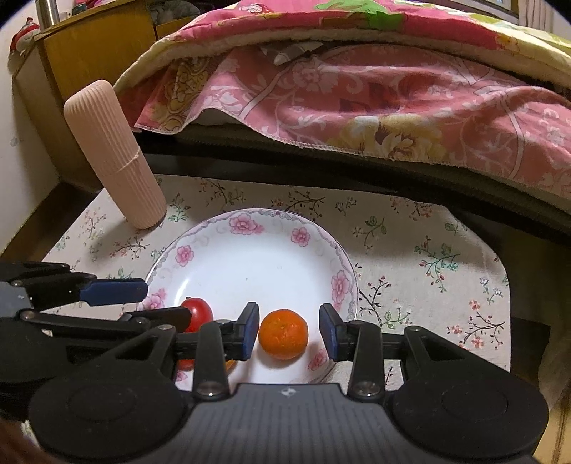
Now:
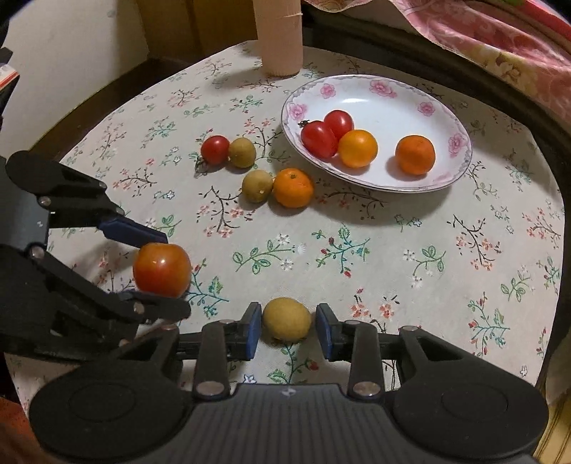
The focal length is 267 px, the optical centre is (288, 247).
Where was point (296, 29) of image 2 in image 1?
[140, 174]
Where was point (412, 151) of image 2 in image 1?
[273, 341]
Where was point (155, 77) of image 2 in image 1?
[71, 200]
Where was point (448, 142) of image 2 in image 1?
[331, 284]
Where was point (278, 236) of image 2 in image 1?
hidden
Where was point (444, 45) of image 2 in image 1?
[301, 143]
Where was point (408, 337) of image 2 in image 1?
on the gripper
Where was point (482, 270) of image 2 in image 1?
hidden
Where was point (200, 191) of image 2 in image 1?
hidden
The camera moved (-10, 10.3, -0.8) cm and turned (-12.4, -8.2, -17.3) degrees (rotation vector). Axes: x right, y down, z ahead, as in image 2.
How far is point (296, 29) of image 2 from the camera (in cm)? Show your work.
Match in image 1: (140, 174)
Lens distortion: too large to triangulate
Depth ≈ 25.4 cm
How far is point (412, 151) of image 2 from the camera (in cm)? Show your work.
Match in image 1: (273, 341)
Lens distortion: too large to triangulate
Depth ≈ 19.2 cm
